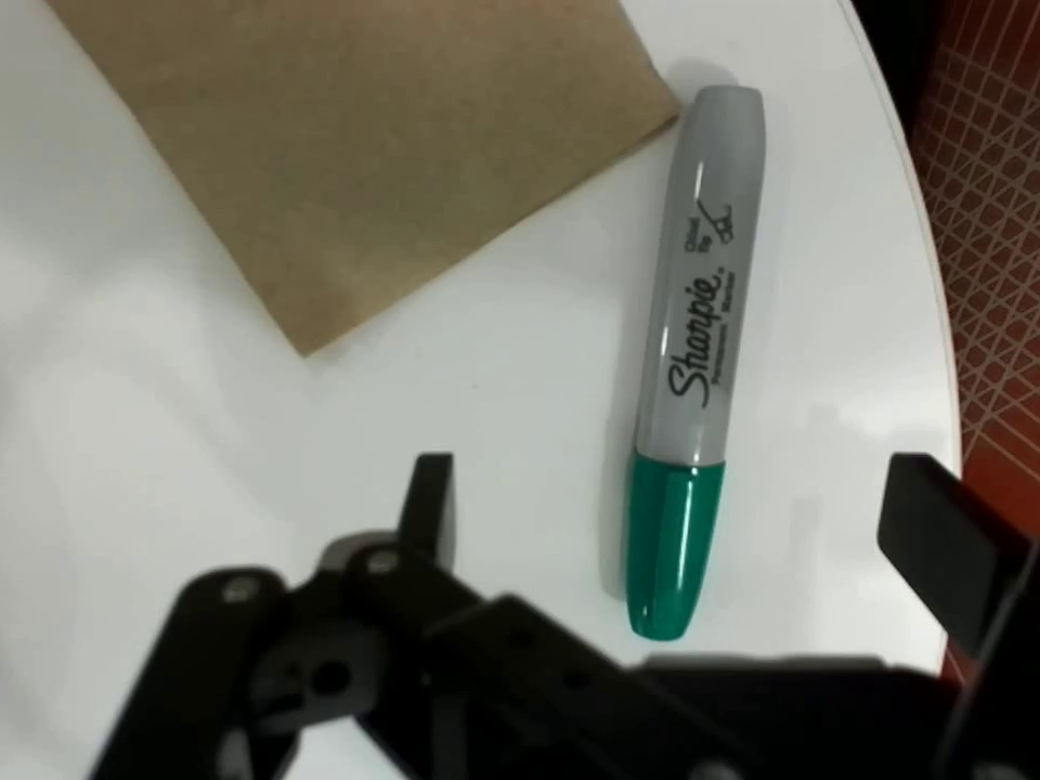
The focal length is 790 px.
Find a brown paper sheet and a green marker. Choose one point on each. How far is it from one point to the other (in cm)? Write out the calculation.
Brown paper sheet: pixel (381, 163), depth ~ 18.8 cm
Green marker: pixel (697, 359), depth ~ 19.2 cm
Offset across the image ~ 8.8 cm
Depth offset = 19.2 - 18.8 = 0.4 cm
Straight-line distance = sqrt(offset across the image**2 + depth offset**2) = sqrt(8.8**2 + 0.4**2) = 8.8 cm
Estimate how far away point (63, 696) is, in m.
0.235
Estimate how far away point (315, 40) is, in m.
0.180
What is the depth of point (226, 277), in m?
0.197
